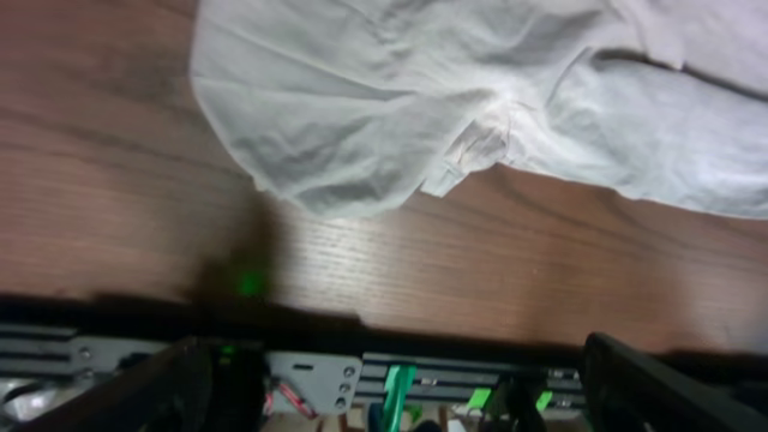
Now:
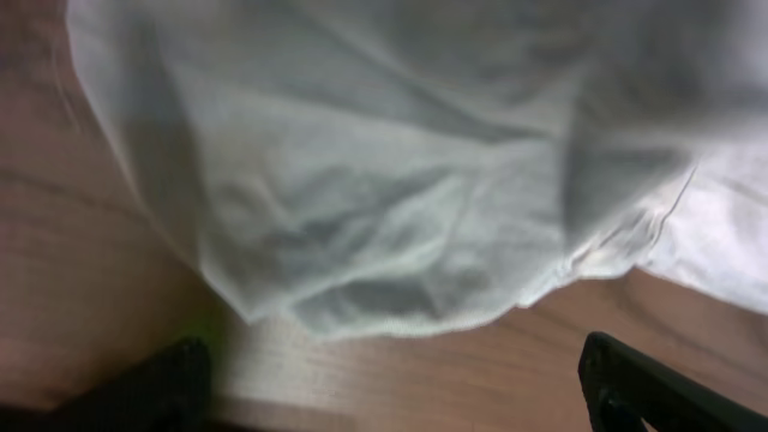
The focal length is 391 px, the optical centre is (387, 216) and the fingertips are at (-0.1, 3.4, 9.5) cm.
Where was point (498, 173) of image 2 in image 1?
[395, 116]
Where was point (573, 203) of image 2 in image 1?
[436, 126]
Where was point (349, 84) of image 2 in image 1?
[309, 80]
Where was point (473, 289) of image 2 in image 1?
[394, 181]
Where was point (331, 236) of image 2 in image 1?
[314, 157]
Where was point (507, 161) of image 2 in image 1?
[397, 109]
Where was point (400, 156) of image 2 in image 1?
[342, 114]
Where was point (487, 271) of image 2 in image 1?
[401, 170]
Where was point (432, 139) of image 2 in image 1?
[356, 103]
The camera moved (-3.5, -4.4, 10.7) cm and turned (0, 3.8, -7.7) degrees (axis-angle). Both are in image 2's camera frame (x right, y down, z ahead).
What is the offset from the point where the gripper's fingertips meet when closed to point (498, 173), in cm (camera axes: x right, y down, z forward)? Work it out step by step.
Same point in image 1: (395, 116)
Lens distortion: small
Corrected for the turn = (395, 116) rotated by (0, -3.8, 7.7) degrees = (382, 116)
Shift in x = 382 − 498 = -116 px
Pixels from centre = 382 − 387 = -5 px
Depth = (focal length × move right − pixels from centre × move ahead) ÷ shift = (391 × (-3.5) − (-5) × 10.7) ÷ (-116) = (-1368.5 − (-53.5)) ÷ (-116) = -1315 ÷ (-116) = 11.3 cm
Right of the camera = (x − centre x) × depth ÷ focal length = (498 − 387) × 11.3 ÷ 391 = 3.2 cm
Down from the camera = (y − centre y) × depth ÷ focal length = (173 − 216) × 11.3 ÷ 391 = -1.2 cm
Offset = (right, down, depth) − fingertips = (3.2, -1.2, 11.3) − (-0.1, 3.4, 9.5) = (3.3, -4.6, 1.8) cm
Between the fingers? no
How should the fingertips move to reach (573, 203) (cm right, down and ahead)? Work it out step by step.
Same point in image 1: (436, 126)
Lens distortion: small
Corrected for the turn = (436, 126) rotated by (0, -3.8, 7.7) degrees = (421, 132)
Shift in x = 421 − 573 = -152 px
Pixels from centre = 421 − 387 = 34 px
Depth = (focal length × move right − pixels from centre × move ahead) ÷ shift = (391 × (-3.5) − 34 × 10.7) ÷ (-152) = (-1368.5 − 363.8) ÷ (-152) = -1732.3 ÷ (-152) = 11.4 cm
Right of the camera = (x − centre x) × depth ÷ focal length = (573 − 387) × 11.4 ÷ 391 = 5.4 cm
Down from the camera = (y − centre y) × depth ÷ focal length = (203 − 216) × 11.4 ÷ 391 = -0.4 cm
Offset = (right, down, depth) − fingertips = (5.4, -0.4, 11.4) − (-0.1, 3.4, 9.5) = (5.5, -3.8, 1.9) cm
Between the fingers? no
